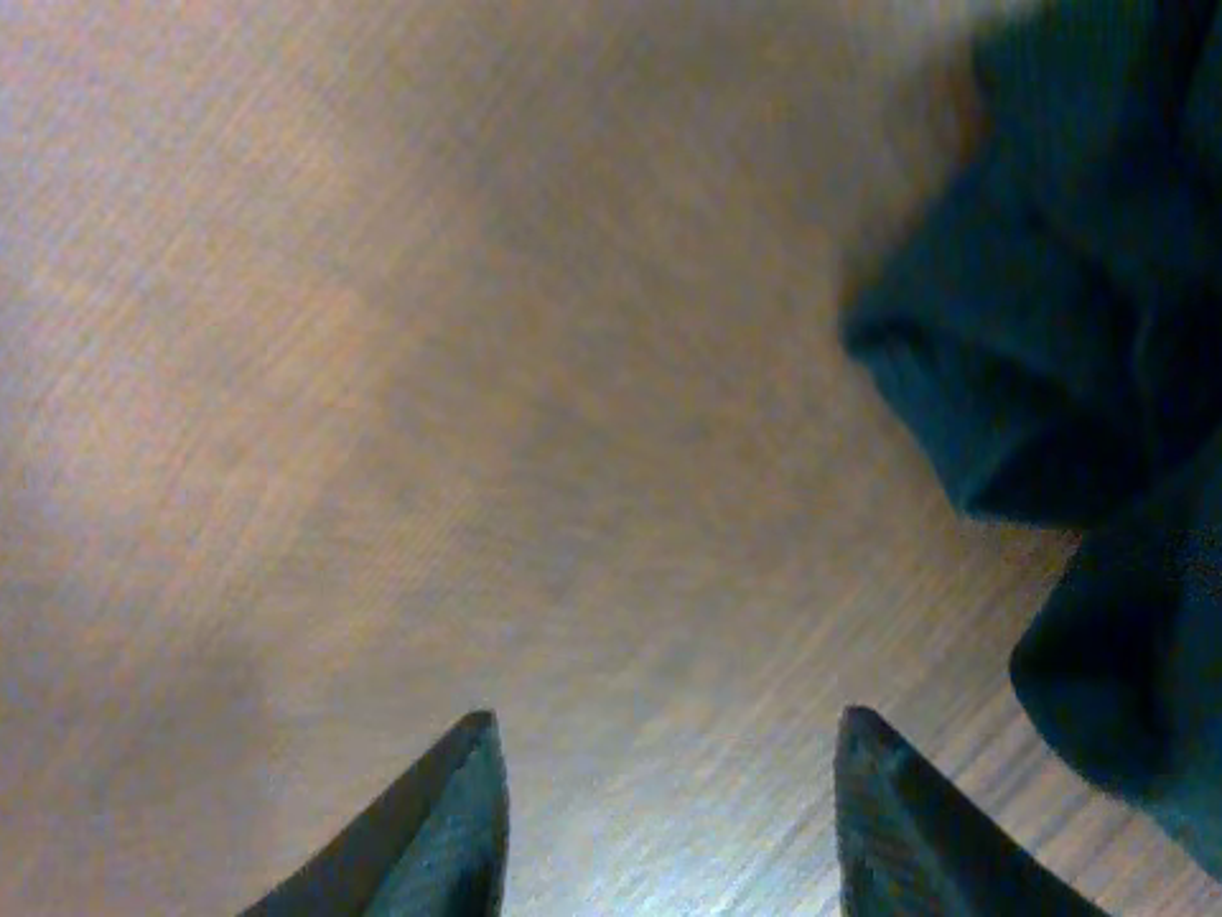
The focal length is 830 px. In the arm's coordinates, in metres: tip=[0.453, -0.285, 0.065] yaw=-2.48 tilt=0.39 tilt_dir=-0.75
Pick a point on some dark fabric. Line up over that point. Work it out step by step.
Dark fabric: pixel (1169, 322)
Going straight down, the gripper lands at: (694, 609)
Error right in the picture: about 0.075 m
Error up in the picture: about 0.054 m
Picture right, in the arm's axes = (cos(yaw), sin(yaw)) = (cos(-2.48), sin(-2.48)) = (-0.789, -0.614)
Picture up, in the arm's axes = (-sin(yaw), cos(yaw)) = (0.614, -0.789)
Move = error right * picture right + error up * picture up = 0.075 * (-0.789, -0.614) + 0.054 * (0.614, -0.789) = (-0.026, -0.089) m
Target = tip + move = (0.453, -0.285) + (-0.026, -0.089) = (0.427, -0.374) m
Length of the move = sqrt((-0.026)^2 + (-0.089)^2) = 0.093 m
Lined up to begin with (within 0.02 m)? 0.093 >= 0.02, so no
